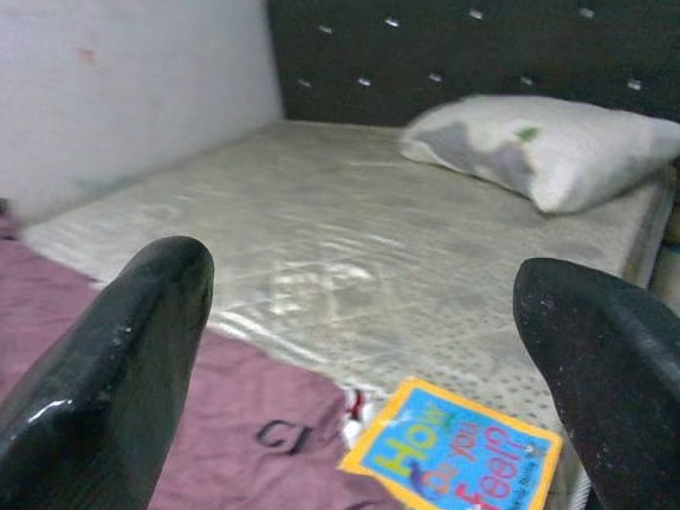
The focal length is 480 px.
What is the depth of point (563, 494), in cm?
47.0
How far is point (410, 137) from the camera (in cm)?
134.0
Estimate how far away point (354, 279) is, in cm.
82.8
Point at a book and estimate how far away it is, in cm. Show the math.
Location: (462, 457)
Opposite edges: (365, 428), (545, 499)
Apparent span = sqrt((545 - 365)**2 + (499 - 428)**2) = 193 px
Physical span ~ 18.1 cm
Depth = focal length * physical span / apparent span = 480 * 18.1 / 193 = 45.0 cm
